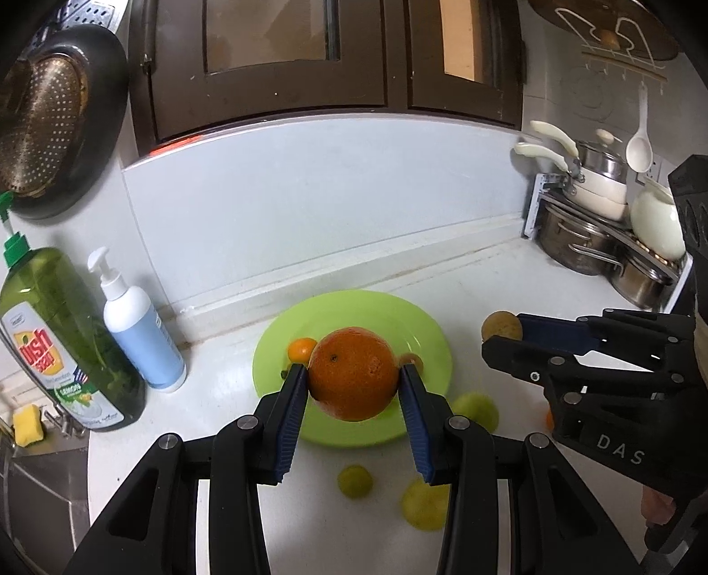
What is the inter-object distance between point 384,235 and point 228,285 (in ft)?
0.770

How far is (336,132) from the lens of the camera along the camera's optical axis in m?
0.295

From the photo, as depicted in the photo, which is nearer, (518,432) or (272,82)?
(518,432)

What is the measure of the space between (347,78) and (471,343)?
403 millimetres

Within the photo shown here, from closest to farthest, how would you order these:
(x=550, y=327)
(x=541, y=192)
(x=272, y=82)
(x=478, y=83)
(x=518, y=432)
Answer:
(x=550, y=327) < (x=518, y=432) < (x=272, y=82) < (x=478, y=83) < (x=541, y=192)

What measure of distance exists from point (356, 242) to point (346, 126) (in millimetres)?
166

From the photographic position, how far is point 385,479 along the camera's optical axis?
19.3 centimetres

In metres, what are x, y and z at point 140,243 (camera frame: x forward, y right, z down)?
(0.247, -0.247, -0.054)

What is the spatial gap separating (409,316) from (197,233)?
27.6cm

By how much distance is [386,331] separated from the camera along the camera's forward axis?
0.334 meters

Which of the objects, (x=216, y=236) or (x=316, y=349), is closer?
(x=316, y=349)

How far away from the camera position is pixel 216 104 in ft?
0.857

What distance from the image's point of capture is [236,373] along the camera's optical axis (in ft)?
0.960

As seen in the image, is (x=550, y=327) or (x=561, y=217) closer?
(x=550, y=327)

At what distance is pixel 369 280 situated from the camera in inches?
16.57

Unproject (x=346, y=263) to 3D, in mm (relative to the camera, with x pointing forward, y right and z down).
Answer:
(393, -11, -34)

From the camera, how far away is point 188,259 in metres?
0.290

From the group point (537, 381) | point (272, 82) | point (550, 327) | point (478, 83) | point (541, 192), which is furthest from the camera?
point (541, 192)

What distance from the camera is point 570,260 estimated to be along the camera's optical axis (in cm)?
44.7

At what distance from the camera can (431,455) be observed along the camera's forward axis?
0.065m

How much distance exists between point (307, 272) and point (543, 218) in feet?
1.705

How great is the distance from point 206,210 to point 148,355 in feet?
0.561

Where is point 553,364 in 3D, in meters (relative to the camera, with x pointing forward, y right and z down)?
(0.092, 0.085, 0.031)
